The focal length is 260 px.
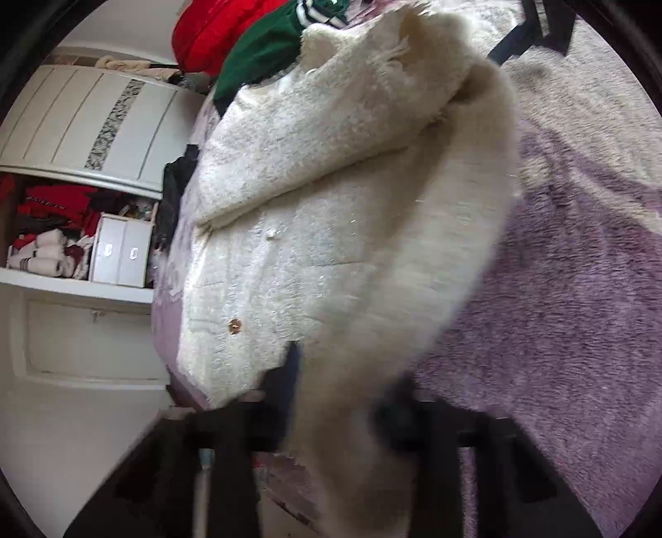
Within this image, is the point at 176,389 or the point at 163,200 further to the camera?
the point at 176,389

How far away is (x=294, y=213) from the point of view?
0.239 metres

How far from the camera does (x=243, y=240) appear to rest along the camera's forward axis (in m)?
0.307

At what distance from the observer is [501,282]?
0.400 ft

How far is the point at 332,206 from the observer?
20.6cm

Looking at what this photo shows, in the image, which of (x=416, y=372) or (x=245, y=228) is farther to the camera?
(x=245, y=228)

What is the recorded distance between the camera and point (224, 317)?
309mm

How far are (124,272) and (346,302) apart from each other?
171.9 cm

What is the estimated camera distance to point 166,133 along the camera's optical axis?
1321mm

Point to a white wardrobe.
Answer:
(83,123)

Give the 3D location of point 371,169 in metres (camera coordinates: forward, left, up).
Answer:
(0.189, -0.032, 0.092)

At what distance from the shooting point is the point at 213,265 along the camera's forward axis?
14.47 inches

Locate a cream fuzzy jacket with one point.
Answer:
(331, 248)

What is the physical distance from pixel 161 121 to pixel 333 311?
2072 mm

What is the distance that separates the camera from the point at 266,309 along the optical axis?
23.9 centimetres

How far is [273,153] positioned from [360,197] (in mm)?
155

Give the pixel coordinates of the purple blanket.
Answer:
(570, 331)

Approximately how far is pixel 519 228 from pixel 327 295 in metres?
0.143

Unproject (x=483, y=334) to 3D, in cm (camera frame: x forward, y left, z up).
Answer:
(12.5, -8.7, -3.0)

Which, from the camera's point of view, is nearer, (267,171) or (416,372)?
(416,372)

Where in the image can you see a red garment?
(215, 32)
